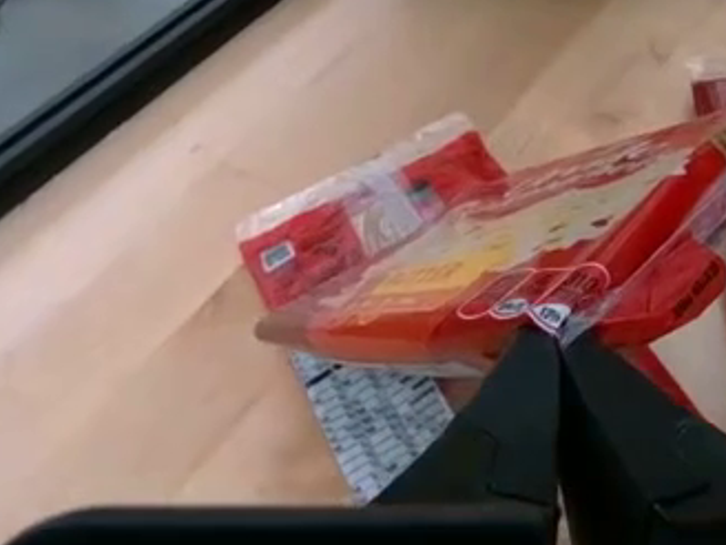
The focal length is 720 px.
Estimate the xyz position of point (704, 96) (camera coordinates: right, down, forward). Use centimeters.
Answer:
(14.5, -7.5, 28.3)

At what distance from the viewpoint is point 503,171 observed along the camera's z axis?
29.3cm

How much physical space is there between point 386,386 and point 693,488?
186 millimetres

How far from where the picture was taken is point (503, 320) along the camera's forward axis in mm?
116

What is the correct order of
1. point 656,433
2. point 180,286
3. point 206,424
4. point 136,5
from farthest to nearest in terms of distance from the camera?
point 136,5, point 180,286, point 206,424, point 656,433

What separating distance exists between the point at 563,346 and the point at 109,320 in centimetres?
23.4

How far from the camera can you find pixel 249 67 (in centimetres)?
37.2

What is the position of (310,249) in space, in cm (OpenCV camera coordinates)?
(-1.9, -0.9, 28.6)

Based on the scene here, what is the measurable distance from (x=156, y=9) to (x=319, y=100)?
1.811 metres

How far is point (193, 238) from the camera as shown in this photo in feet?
1.021

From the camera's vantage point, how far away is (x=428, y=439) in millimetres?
227

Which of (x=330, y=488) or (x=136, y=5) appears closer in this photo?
(x=330, y=488)

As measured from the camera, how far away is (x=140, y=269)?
1.008 ft

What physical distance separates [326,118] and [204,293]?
3.98 inches

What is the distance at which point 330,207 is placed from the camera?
0.298 m

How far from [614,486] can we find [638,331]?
0.045 metres

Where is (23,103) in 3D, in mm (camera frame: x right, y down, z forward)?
(-782, -399, 1814)

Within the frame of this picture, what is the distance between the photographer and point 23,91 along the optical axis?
1.841 metres

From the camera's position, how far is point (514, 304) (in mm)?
118

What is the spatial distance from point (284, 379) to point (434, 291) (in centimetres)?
12.9

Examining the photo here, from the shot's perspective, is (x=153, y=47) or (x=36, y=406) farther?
(x=153, y=47)

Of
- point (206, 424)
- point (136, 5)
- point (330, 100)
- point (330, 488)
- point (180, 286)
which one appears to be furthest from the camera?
point (136, 5)
